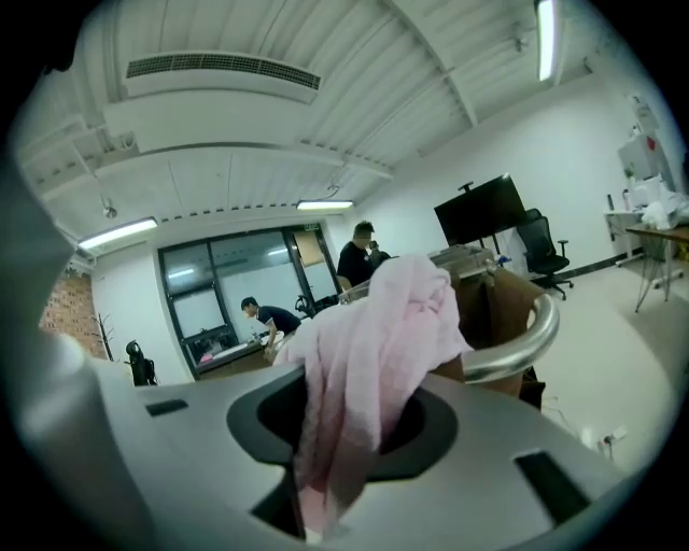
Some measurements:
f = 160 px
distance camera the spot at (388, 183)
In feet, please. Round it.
11 feet
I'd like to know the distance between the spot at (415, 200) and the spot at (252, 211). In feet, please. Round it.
11 feet
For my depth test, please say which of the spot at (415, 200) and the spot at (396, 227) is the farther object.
the spot at (396, 227)
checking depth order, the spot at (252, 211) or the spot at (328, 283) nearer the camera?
the spot at (252, 211)
